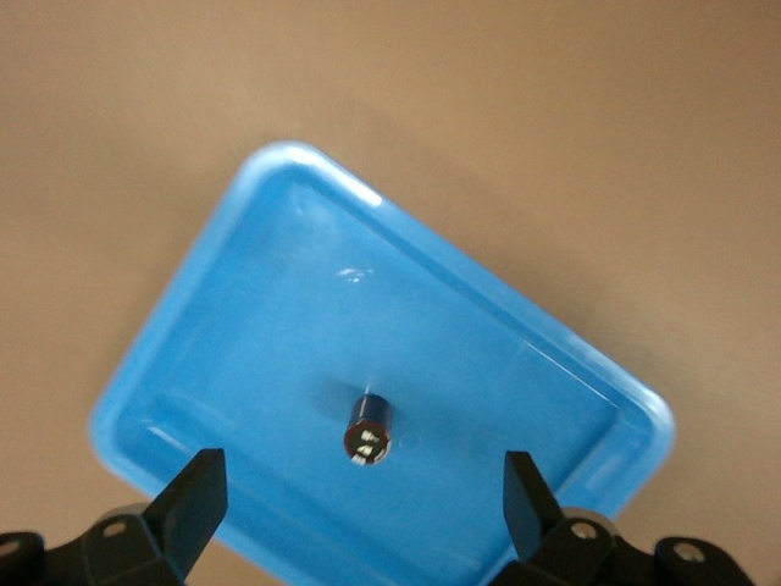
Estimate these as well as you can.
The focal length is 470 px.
fingertips—the blue tray located at 313,296 distance? Tell me briefly.

My estimate: 182 mm.

Is the capacitor located at 367,436 inside 300 mm of the manipulator's finger tips? Write 1 for yes and 0 for no.

1

